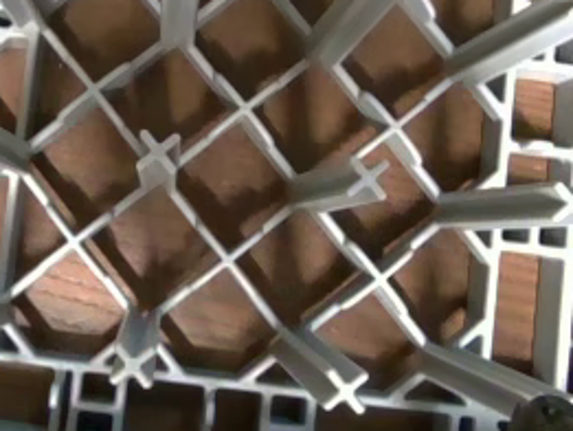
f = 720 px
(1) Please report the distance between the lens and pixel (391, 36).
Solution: 27.7 cm
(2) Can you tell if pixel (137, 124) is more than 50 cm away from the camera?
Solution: Nope
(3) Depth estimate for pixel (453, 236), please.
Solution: 28.1 cm
